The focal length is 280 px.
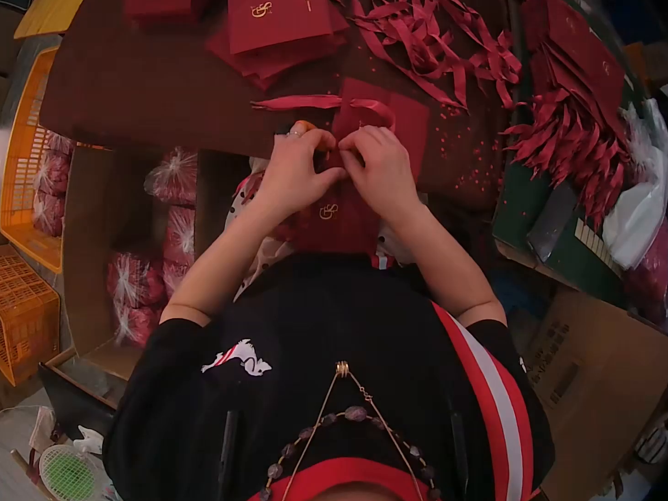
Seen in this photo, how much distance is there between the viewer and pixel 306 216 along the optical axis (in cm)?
45.8

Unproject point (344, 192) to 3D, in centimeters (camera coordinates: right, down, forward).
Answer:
(1.8, -9.5, 45.6)

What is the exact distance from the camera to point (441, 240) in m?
0.34

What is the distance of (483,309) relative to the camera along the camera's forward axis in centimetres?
33.6

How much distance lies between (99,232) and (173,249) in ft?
0.95

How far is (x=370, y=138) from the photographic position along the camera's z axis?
313mm

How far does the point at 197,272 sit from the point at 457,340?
0.31 m

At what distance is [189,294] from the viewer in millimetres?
324

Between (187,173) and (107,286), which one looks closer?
(187,173)

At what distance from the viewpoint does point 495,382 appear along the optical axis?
191 millimetres

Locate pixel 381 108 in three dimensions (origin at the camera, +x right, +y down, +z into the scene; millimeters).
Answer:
(71, -193, 349)

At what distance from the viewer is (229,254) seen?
309mm

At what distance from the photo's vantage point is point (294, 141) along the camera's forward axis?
32.0 centimetres

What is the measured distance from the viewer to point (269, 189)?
313 millimetres

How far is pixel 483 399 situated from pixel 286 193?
0.945ft

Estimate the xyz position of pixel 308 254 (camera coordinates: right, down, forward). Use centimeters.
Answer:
(-4.2, 0.7, 46.6)

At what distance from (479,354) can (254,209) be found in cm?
28.3

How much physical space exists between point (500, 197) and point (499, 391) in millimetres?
327

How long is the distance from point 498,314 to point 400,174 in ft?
0.75
